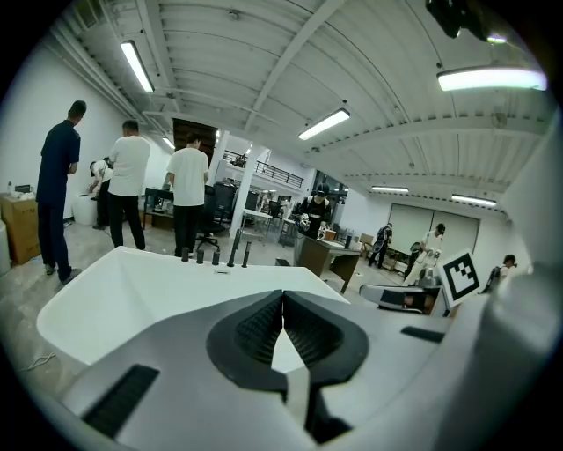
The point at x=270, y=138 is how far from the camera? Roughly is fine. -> 125 inches
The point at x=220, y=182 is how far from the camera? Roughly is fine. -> 126 inches
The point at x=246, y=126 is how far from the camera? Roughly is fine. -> 103 inches
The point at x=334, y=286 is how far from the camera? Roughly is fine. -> 84 inches
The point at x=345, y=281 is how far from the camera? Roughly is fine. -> 77 inches
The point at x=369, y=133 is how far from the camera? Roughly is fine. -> 75 inches
